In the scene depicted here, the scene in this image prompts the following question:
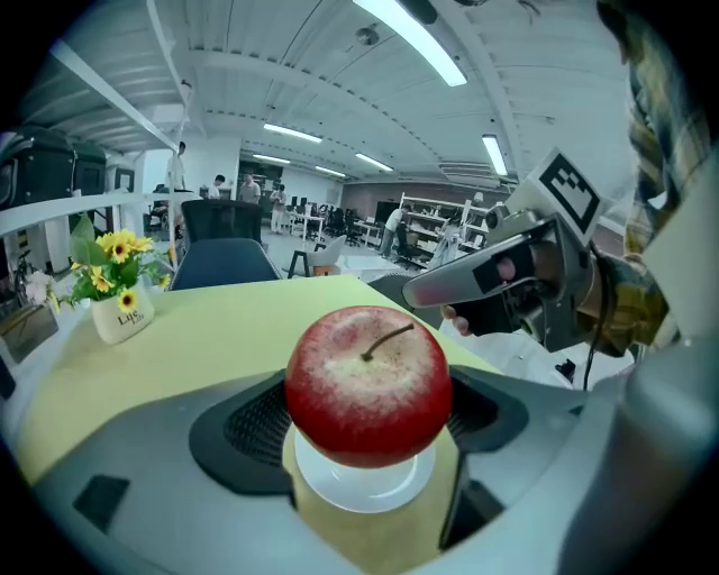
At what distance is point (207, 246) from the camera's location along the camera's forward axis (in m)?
0.520

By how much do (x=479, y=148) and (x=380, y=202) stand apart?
10.044 feet

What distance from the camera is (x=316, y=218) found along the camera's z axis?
436.1 centimetres

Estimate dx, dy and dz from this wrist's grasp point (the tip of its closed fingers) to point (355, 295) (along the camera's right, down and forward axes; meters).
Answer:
(-0.030, -0.026, 0.383)

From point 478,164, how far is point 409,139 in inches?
61.32

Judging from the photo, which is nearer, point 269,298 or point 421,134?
point 269,298

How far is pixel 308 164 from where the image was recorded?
4.776 m

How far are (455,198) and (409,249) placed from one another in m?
1.851

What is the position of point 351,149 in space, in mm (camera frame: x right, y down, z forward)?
(-330, -3785, 3943)

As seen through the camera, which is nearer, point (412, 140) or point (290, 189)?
point (412, 140)

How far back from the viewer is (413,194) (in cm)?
449.1

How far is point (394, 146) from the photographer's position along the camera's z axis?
10.899 feet

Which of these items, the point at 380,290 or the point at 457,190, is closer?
the point at 380,290

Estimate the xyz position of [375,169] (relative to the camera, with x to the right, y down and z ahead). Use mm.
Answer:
(417, -3865, 4910)

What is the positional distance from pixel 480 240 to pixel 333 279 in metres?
4.067

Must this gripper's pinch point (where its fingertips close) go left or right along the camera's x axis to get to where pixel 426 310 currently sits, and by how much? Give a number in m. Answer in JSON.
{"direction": "right", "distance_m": 0.250}

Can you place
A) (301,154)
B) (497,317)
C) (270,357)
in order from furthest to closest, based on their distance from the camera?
(301,154) > (270,357) > (497,317)

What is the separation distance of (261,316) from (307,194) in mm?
5962

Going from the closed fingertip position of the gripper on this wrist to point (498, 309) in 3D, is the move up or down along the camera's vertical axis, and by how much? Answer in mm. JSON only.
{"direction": "up", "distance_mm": 31}

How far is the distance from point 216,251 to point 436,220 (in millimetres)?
4559

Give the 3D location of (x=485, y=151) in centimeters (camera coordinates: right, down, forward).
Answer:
(235.3, -260.7, 230.5)

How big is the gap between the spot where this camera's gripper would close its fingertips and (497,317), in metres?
0.133

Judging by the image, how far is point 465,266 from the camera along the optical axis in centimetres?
11.4

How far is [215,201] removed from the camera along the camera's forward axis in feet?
2.261

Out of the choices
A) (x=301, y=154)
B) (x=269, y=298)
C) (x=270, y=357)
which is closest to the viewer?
(x=270, y=357)

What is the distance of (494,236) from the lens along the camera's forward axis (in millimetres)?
143

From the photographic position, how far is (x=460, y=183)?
372.7cm
